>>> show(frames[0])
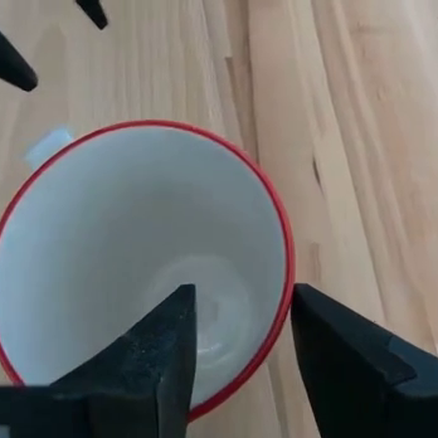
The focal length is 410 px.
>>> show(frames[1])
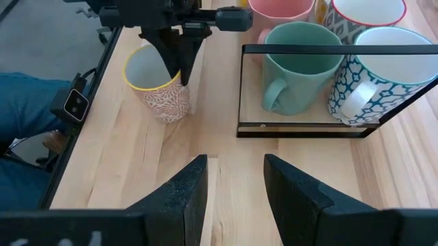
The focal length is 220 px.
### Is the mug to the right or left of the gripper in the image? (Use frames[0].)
left

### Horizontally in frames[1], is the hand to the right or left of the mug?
left

